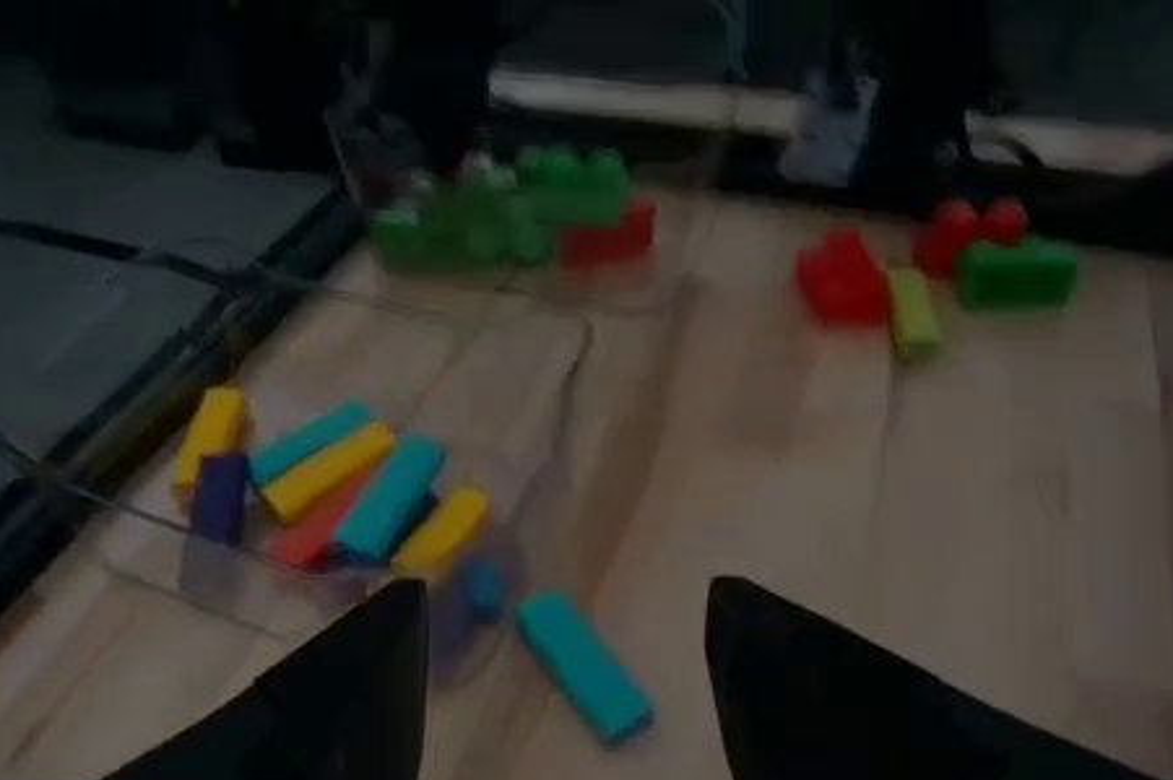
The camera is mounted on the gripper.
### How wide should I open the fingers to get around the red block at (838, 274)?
47 mm

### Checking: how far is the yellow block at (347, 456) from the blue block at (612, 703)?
196 mm

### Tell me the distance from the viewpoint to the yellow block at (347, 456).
454 mm

